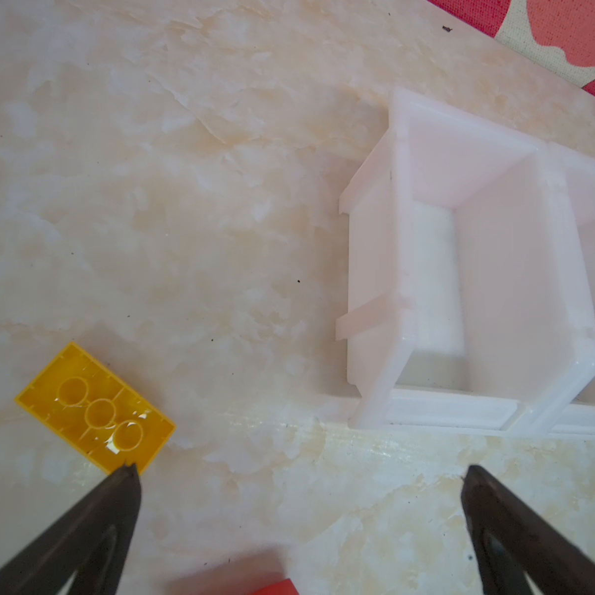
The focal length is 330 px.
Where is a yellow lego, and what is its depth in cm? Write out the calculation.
Pixel: (77, 397)
Edge pixels: (43, 370), (153, 458)
Apparent size = sqrt((153 - 43)^2 + (458 - 370)^2) = 141 px
True size: about 6.4 cm
Depth = focal length * true size / apparent size = 330 * 6.4 / 141 = 15.0 cm
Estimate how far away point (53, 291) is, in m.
0.184
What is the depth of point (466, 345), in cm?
25.9
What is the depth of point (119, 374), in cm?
18.3
